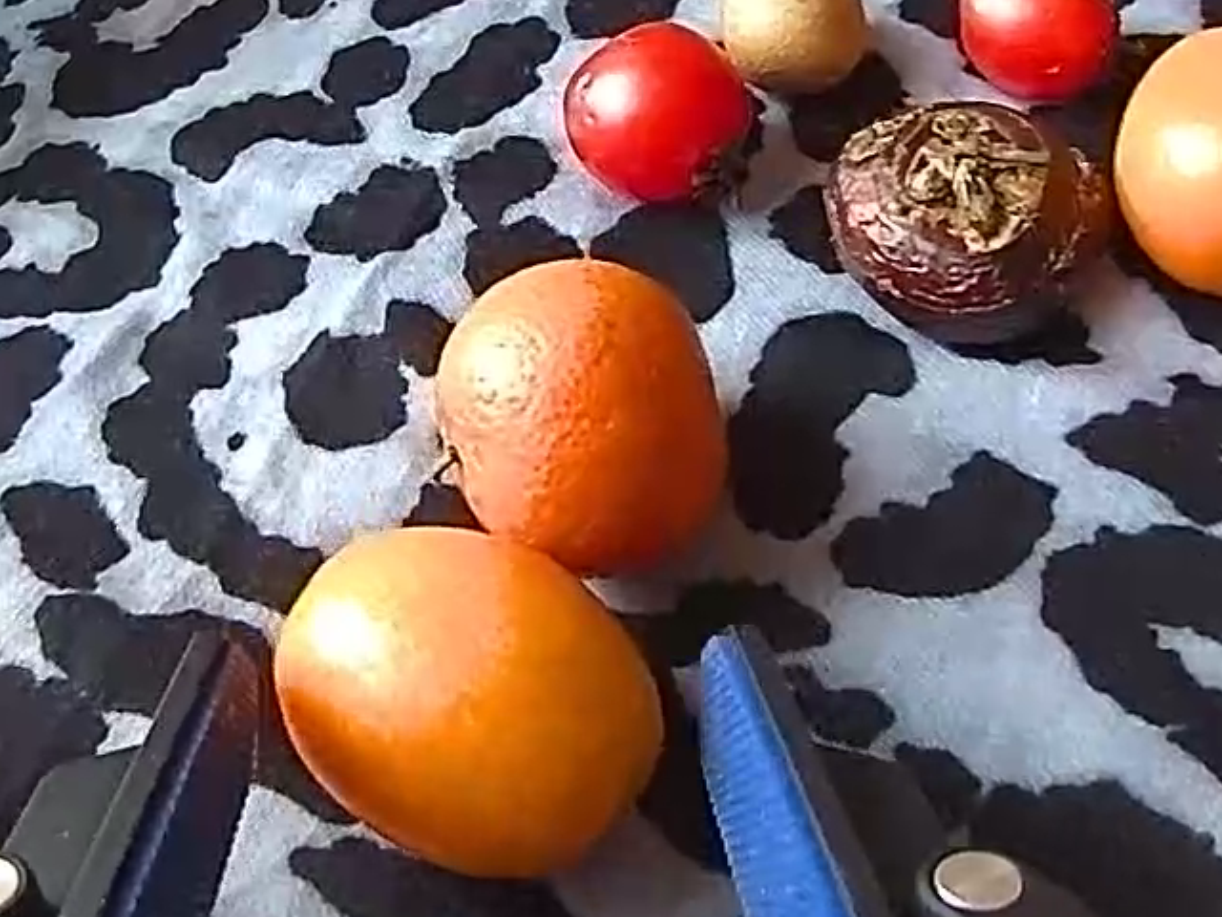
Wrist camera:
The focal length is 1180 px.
Prompt: Horizontal direction for moving the orange at (461, 686) to the dark fruit at (959, 213)? (left/right)
Response: right

Prompt: Within the camera frame, is the dark fruit at (959, 213) situated up or down from the orange at (461, 686)?
Response: up

Prompt: Quick check: is the orange at (461, 686) more than 10 cm wide? Answer yes or no.
Response: No

